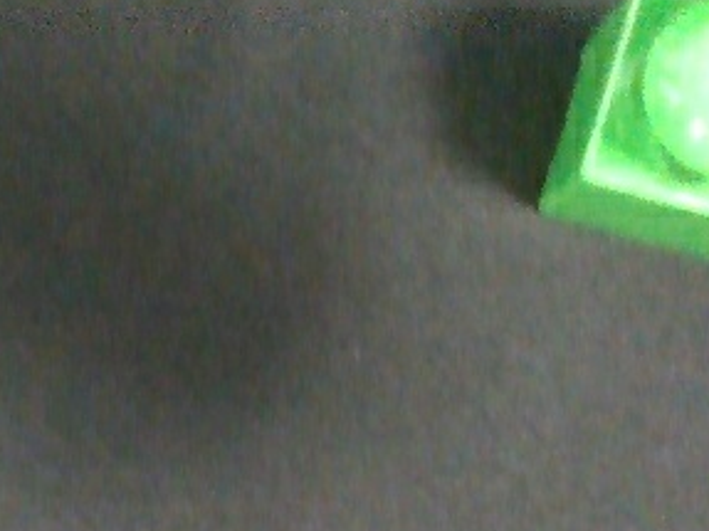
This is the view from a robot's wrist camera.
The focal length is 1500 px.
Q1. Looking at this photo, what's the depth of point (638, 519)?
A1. 10.2 inches.

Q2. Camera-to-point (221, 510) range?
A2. 10.2 inches.

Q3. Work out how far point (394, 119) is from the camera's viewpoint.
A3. 10.4 inches.

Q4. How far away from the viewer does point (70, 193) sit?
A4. 10.3 inches.

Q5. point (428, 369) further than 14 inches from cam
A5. Nope.

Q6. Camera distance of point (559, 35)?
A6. 10.5 inches.

